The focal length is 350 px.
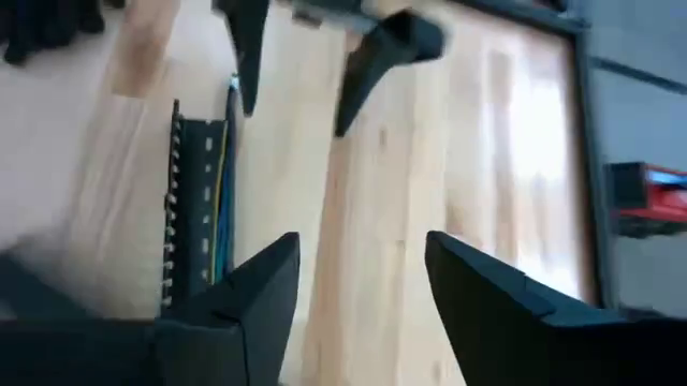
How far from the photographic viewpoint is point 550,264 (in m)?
0.400

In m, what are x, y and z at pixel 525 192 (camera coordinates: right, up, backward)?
(0.218, 0.002, -0.415)

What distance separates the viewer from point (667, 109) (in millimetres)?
1718

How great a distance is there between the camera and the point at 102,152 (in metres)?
0.312

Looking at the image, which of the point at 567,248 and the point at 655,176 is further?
the point at 655,176

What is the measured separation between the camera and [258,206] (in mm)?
335

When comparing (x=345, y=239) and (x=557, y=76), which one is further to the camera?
(x=557, y=76)

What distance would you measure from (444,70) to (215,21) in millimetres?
270

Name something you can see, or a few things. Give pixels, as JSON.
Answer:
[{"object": "cables", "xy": [222, 182]}]

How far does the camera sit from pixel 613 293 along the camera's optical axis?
390mm

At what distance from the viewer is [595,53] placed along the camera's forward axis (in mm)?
483

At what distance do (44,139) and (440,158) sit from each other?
38.5 cm

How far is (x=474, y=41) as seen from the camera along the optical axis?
451 millimetres

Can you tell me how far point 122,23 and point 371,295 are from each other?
366 millimetres

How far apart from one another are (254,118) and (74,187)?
0.169 m

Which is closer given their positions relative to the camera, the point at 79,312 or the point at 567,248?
the point at 79,312

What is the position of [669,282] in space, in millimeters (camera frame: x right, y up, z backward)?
(1407, -383, -1489)

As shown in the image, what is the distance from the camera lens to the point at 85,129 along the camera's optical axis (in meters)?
0.312
